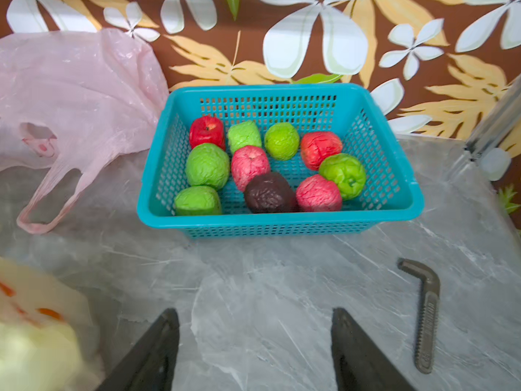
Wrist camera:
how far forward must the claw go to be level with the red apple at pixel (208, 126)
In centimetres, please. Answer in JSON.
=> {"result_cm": 37.1}
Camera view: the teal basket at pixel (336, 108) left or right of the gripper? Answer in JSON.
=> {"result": "right"}
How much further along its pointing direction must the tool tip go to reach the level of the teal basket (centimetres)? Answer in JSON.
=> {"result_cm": 41.3}
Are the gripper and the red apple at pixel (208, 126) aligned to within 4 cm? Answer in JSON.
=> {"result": false}
